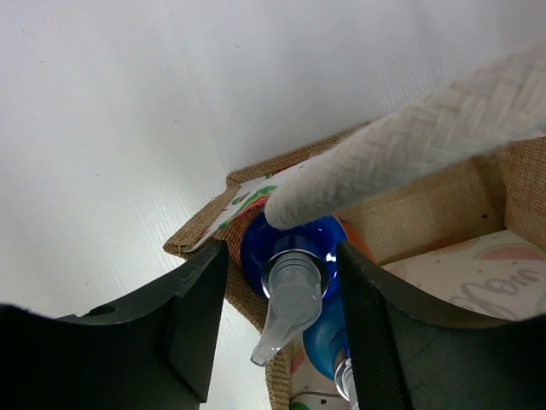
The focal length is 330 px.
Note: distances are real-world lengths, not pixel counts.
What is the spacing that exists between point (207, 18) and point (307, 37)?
8.0 cm

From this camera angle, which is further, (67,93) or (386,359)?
(67,93)

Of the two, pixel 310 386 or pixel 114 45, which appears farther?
pixel 114 45

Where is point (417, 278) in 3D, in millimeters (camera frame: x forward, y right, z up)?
(261, 110, -58)

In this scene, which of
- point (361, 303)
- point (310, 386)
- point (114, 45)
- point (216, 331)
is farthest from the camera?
point (114, 45)

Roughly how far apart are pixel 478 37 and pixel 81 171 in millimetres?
349

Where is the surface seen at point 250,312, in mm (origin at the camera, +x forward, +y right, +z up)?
(153, -12, -49)

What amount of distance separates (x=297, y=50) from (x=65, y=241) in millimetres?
275

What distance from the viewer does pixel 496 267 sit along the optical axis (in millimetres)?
231

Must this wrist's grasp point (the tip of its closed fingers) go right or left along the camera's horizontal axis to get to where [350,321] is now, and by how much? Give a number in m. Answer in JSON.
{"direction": "right", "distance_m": 0.026}

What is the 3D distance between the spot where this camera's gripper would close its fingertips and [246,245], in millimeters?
20

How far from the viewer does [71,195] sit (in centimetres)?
30.5

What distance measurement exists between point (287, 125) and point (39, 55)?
0.712 ft

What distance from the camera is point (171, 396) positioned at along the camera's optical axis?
8.1cm

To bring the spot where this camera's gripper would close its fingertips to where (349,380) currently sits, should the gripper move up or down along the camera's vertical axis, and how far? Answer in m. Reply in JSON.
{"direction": "down", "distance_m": 0.056}

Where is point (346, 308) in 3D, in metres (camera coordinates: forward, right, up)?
(0.127, 0.027, -0.039)

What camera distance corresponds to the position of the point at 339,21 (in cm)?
25.6

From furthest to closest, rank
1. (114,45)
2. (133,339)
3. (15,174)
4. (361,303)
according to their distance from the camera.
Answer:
1. (15,174)
2. (114,45)
3. (361,303)
4. (133,339)

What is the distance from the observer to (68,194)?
30.5 cm

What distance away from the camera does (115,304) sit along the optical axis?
81 millimetres

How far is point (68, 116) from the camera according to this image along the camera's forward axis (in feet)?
0.944

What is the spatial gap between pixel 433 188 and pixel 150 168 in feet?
0.806

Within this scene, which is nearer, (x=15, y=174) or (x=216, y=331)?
(x=216, y=331)

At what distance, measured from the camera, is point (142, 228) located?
1.012ft

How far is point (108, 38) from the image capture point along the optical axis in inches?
10.62

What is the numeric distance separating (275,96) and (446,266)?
19.0 centimetres

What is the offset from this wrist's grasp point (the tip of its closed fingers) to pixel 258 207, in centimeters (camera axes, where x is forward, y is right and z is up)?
(1.3, -1.0, 1.8)
